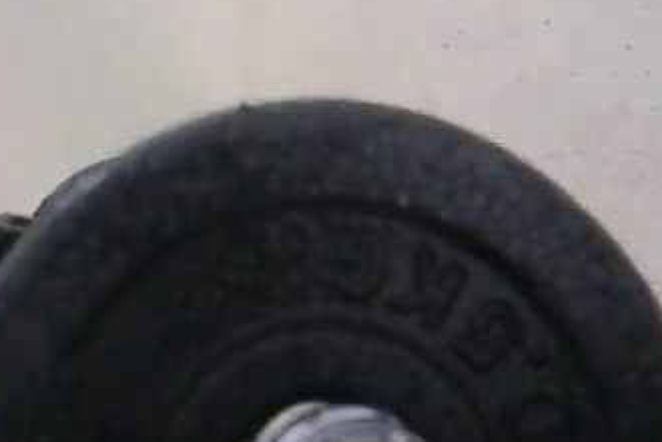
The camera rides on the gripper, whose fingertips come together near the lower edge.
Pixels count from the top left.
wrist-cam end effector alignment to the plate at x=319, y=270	0.3 cm right / 2.5 cm up.
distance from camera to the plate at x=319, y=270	10.5 cm.
